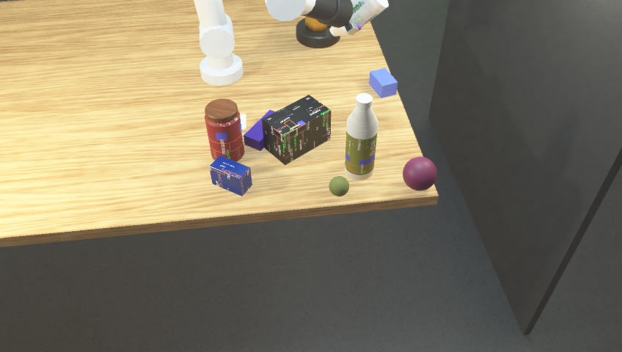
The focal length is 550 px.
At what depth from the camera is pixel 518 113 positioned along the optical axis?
4.695 feet

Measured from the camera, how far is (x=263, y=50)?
1.46 metres

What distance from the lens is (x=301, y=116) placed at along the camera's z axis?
113.0 cm

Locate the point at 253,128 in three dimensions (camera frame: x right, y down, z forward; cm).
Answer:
(-12.5, -10.2, 118.7)

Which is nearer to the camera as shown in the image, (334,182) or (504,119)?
(334,182)

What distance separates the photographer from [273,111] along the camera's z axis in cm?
122.8

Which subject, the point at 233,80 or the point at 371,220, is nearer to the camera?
the point at 233,80

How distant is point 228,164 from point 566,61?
0.76 metres

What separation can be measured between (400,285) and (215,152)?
794 millimetres

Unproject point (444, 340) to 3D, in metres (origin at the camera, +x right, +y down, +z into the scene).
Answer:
(0.369, 0.456, 1.518)

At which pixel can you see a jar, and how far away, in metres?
(224, 129), 1.075 metres

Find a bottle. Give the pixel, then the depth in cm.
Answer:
(361, 139), 103.4 cm

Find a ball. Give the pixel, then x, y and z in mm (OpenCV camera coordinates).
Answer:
(419, 174), at (207, -3, 1043)

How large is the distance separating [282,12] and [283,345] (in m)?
0.90

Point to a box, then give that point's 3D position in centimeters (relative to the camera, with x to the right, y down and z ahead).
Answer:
[230,175], at (-15.4, -0.1, 105.4)

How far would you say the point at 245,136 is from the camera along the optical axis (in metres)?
1.17

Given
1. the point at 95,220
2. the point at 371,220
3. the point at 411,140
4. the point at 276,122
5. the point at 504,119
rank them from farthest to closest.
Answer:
the point at 371,220 > the point at 504,119 > the point at 411,140 > the point at 276,122 > the point at 95,220

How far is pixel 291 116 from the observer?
113.0 centimetres

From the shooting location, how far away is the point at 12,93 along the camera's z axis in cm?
133.1

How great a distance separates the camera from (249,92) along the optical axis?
132.5 cm

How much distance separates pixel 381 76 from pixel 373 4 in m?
0.17
